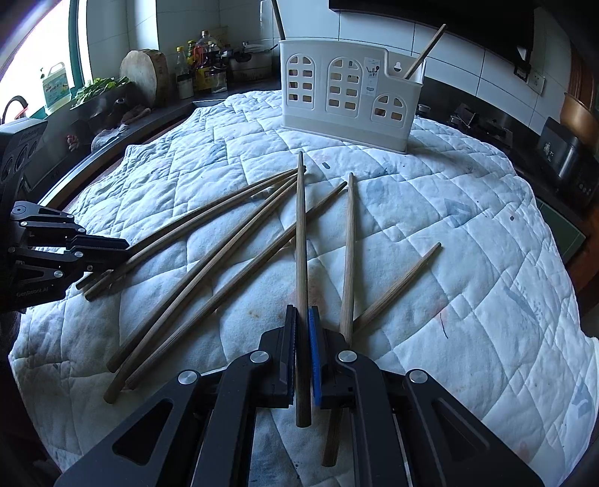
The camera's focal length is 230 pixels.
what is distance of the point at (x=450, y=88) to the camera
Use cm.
63.1 centimetres
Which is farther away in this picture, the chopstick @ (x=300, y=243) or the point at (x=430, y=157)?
the point at (x=430, y=157)
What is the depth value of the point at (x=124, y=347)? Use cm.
10.6 centimetres
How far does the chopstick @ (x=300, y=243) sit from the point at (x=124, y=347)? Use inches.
5.4 inches
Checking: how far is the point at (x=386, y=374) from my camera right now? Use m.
0.072 metres
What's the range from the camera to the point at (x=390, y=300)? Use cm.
13.8 centimetres
